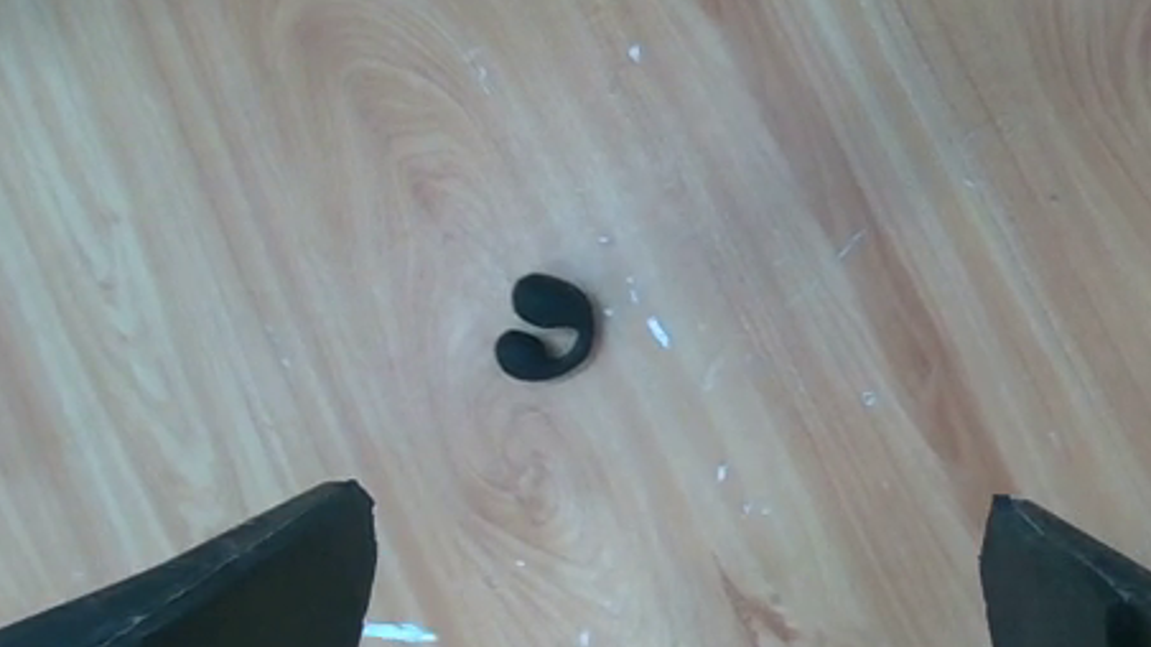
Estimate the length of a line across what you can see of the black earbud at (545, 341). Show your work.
Physical size: about 2.5 cm
Edge pixels: (534, 379), (563, 282)
Size in pixels = sqrt((563 - 534)^2 + (379 - 282)^2) = 101 px
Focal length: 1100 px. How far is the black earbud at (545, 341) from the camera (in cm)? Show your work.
Depth = focal length * physical size / size in pixels = 1100 * 2.5 / 101 = 27.2 cm
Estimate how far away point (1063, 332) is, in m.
0.259
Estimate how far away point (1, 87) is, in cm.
29.9
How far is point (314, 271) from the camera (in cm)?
28.6
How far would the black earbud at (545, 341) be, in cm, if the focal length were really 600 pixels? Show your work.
Depth = focal length * physical size / size in pixels = 600 * 2.5 / 101 = 14.9 cm
